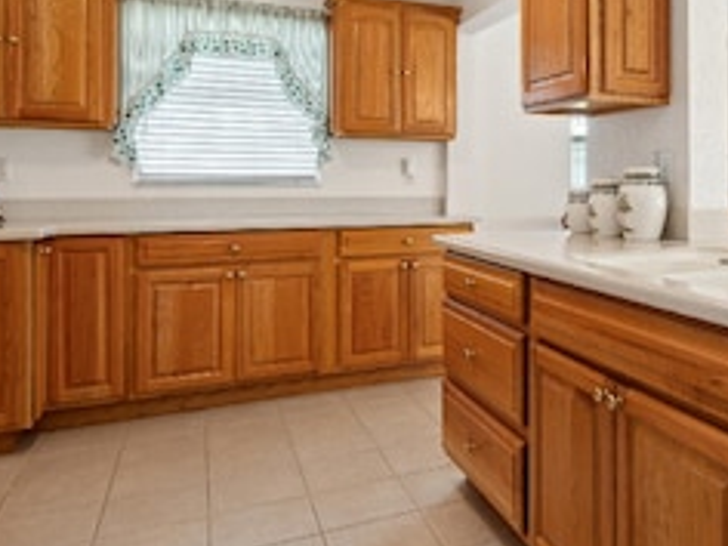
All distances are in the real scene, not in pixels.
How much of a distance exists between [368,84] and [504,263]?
8.17 ft

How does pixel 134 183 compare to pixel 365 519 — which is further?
pixel 134 183

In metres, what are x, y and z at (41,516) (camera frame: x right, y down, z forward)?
(-0.95, 0.77, 2.95)

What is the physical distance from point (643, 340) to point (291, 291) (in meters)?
2.80

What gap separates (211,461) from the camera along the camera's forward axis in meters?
3.34

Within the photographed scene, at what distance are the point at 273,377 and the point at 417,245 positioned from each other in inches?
38.4

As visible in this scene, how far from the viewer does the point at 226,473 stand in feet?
10.4

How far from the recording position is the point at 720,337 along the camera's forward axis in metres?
1.13

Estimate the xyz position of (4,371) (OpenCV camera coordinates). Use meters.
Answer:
(-1.31, 0.36, 3.58)

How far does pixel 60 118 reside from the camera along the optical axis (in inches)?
159

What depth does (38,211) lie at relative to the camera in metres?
4.37

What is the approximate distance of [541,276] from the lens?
1844mm

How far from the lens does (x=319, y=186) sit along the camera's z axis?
4.61 m

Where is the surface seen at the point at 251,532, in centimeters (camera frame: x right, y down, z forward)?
(-29, 80, 263)

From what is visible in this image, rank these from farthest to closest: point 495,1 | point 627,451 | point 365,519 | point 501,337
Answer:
point 495,1 → point 365,519 → point 501,337 → point 627,451

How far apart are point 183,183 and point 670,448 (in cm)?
359

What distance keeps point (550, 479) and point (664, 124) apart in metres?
1.27

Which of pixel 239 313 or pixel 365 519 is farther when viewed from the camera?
pixel 239 313

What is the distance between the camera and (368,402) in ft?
12.9

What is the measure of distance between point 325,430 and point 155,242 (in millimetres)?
1200

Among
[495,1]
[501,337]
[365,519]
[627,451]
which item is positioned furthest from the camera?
[495,1]

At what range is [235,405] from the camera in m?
4.11

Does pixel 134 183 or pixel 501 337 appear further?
pixel 134 183
